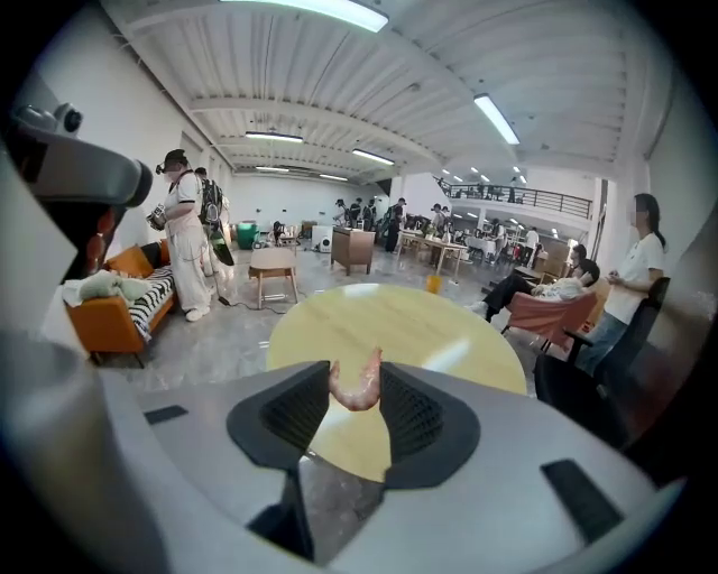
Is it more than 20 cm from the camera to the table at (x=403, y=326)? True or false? true
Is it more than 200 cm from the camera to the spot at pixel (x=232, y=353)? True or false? false
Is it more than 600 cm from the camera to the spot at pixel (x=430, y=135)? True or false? false
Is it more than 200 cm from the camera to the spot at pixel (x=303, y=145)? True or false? true
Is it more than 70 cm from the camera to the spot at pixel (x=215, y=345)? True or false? true
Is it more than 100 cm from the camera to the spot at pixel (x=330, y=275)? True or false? true
